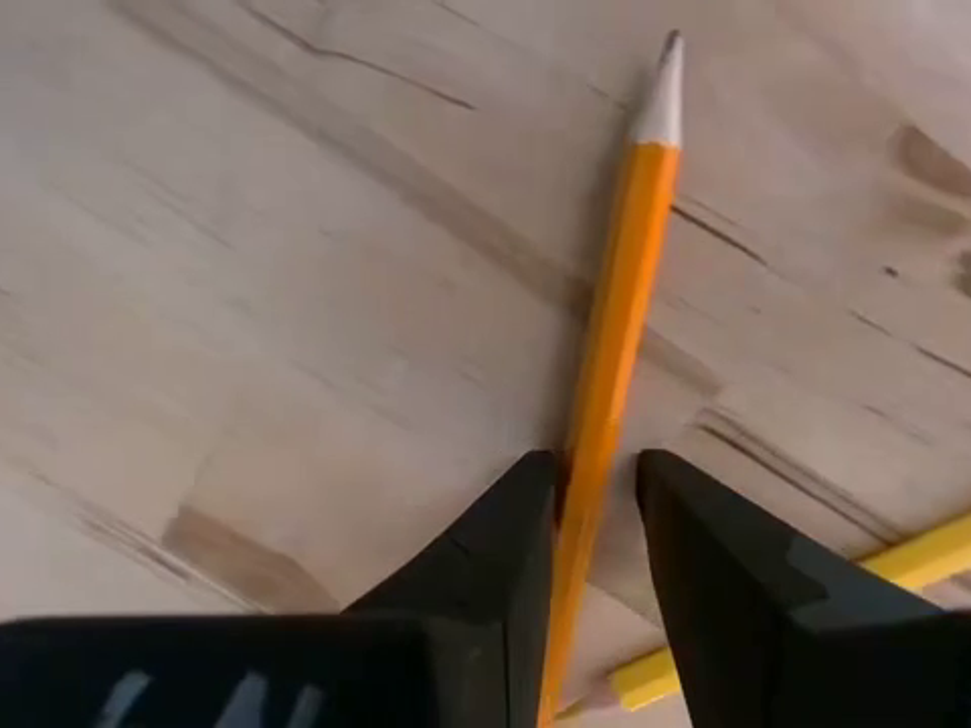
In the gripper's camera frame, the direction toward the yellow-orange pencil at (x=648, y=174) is up.
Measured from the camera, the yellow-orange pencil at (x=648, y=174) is 90 mm away.
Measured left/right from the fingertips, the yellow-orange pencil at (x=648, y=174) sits 3 mm right.
